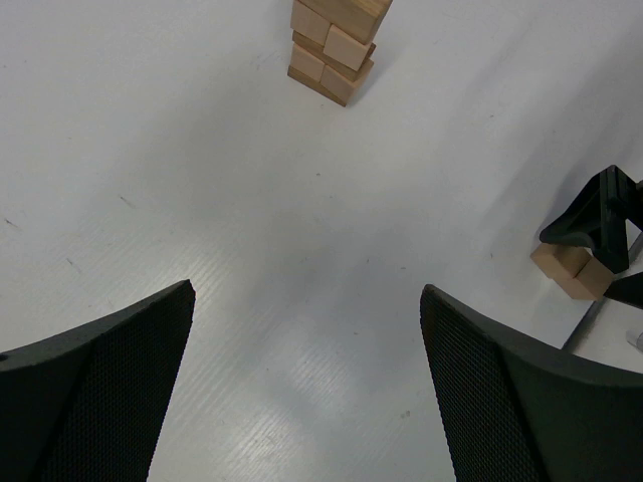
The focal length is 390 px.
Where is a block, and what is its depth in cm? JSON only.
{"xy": [343, 47], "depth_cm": 27.9}
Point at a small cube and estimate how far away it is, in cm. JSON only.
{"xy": [559, 261], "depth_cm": 34.9}
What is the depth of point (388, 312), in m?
0.347
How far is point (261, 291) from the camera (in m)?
0.331
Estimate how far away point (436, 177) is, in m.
0.367
